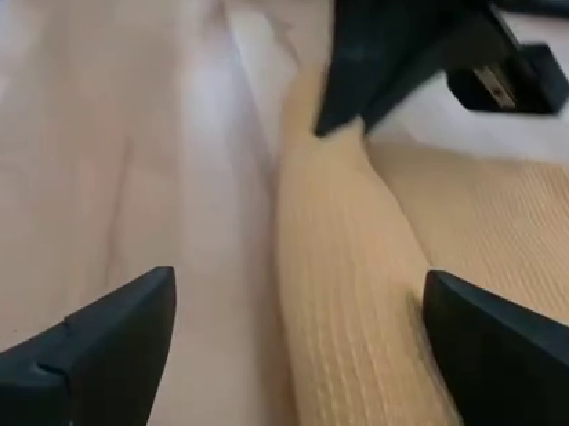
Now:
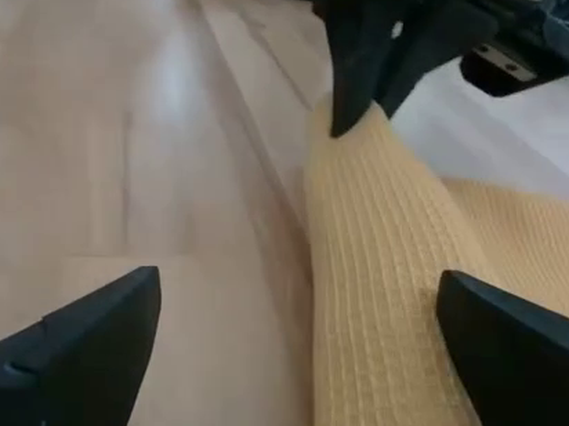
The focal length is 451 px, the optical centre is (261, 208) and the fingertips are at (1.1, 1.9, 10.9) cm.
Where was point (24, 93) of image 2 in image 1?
[26, 130]
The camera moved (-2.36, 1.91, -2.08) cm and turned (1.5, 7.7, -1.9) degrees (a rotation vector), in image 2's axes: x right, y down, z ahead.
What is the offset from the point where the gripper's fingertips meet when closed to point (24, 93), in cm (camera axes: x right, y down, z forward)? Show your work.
In image 1: (26, 130)
Lens distortion: small
Corrected for the turn = (26, 130) rotated by (-1.5, -7.7, 1.9) degrees = (-53, 127)
Parallax in x = -53 - 24 = -77 px
Pixels from centre = -53 - 261 = -314 px
Depth = (focal length * move right - pixels from centre * move ahead) / parallax = (451 * (-2.36) - (-314) * (-2.08)) / (-77) = (-1064.36 - 653.12) / (-77) = -1717.48 / (-77) = 22.3 cm
Right of the camera: about -11.9 cm
Down from the camera: about -5.8 cm
From the fingertips = (right, down, depth) - fingertips = (-11.9, -5.8, 22.3) - (1.1, 1.9, 10.9) = (-13.0, -7.7, 11.4) cm
Is that point where the fingertips would close? no
